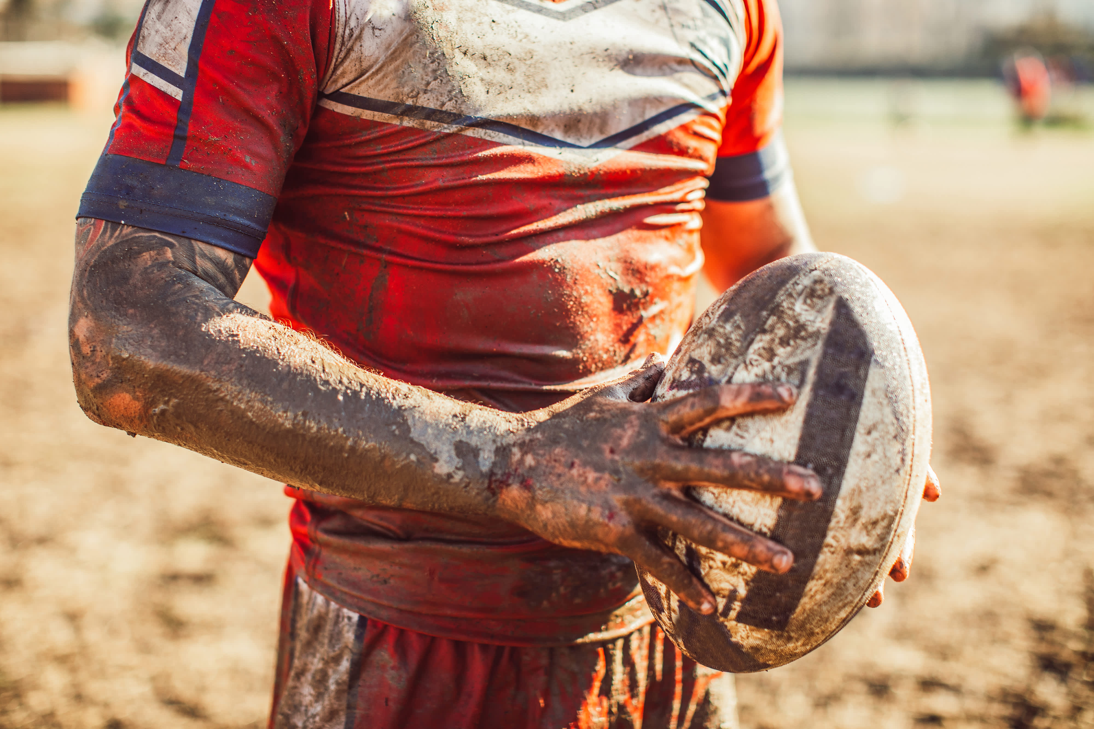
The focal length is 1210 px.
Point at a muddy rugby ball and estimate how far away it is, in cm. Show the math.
Pixel: (816, 434)
Endpoints: (764, 667), (839, 257)
Apparent span = √((839 − 764)² + (667 − 257)²) = 417 px
Physical span ≈ 27.0 cm
Depth = focal length × physical span / apparent span = 1210 × 27.0 / 417 = 78.3 cm
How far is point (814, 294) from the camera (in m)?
0.80
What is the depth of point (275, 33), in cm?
76.8
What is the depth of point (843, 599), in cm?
79.3
